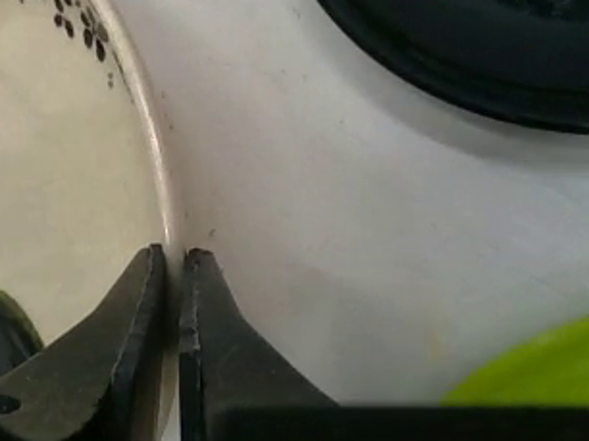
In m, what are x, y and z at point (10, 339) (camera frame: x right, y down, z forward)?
(-0.085, 0.036, 0.218)

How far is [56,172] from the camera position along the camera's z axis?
8.10 inches

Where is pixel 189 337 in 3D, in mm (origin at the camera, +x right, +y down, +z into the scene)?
(-14, 16, 100)

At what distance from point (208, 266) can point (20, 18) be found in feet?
0.354

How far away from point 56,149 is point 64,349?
4.85 inches

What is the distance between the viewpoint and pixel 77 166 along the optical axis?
0.654 ft

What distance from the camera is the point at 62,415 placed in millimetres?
72

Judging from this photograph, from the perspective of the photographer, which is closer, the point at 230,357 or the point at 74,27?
the point at 230,357

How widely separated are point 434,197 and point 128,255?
3.01 inches

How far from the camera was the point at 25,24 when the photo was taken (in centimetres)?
19.9

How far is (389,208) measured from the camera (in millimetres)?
184

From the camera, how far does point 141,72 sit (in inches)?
5.70

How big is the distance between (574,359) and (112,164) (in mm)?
115

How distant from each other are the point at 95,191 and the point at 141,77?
0.196ft

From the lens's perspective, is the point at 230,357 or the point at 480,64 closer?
the point at 230,357

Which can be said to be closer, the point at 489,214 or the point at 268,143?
the point at 489,214

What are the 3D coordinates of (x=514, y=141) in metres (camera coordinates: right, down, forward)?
(0.048, -0.018, 0.171)

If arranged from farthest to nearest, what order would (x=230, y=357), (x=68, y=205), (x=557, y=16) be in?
(x=68, y=205) > (x=557, y=16) > (x=230, y=357)

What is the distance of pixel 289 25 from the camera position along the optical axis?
0.191 meters

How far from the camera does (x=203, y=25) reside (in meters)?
0.201

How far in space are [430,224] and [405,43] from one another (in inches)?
1.69

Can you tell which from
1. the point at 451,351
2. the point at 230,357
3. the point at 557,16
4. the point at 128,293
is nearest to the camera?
the point at 230,357

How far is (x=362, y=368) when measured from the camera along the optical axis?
18.9 centimetres
